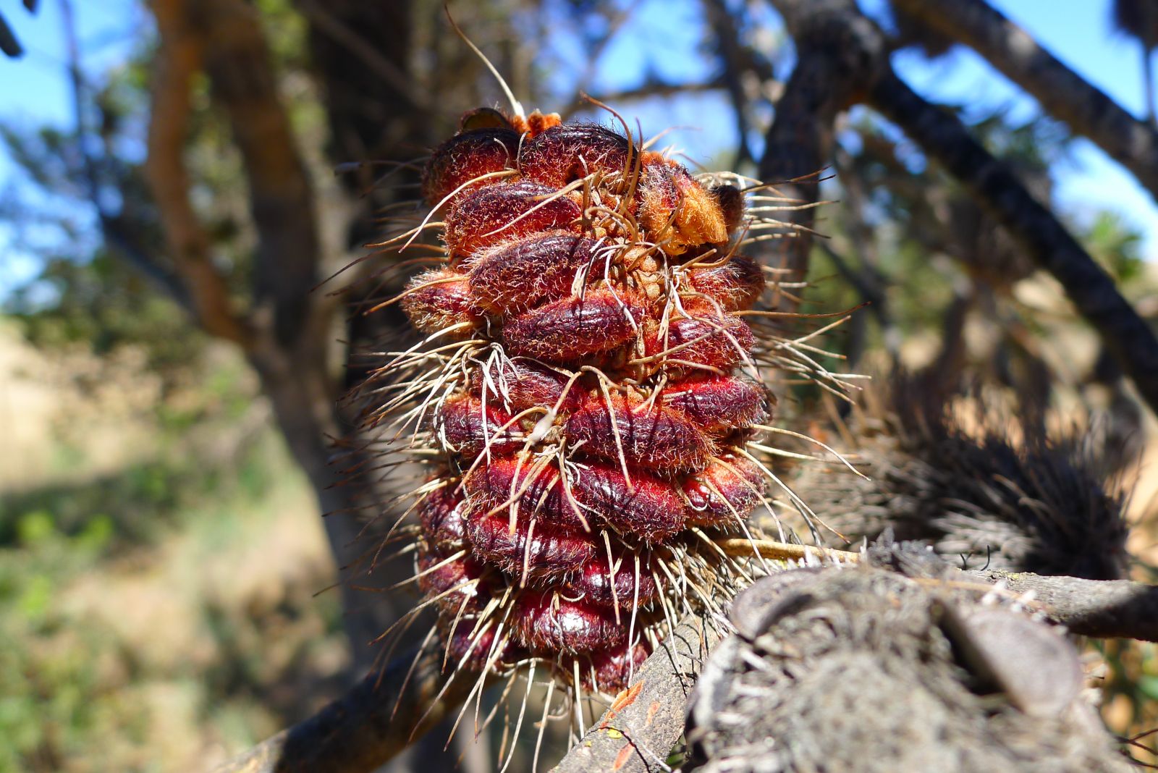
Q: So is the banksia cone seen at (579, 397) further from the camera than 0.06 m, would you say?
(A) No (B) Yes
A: B
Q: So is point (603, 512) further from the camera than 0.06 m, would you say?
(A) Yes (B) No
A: A
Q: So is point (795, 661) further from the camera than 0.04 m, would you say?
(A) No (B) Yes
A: B
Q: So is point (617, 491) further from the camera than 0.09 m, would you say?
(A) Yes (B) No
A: A
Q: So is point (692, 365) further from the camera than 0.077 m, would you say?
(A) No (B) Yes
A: B
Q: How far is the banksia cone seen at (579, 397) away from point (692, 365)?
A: 20 mm
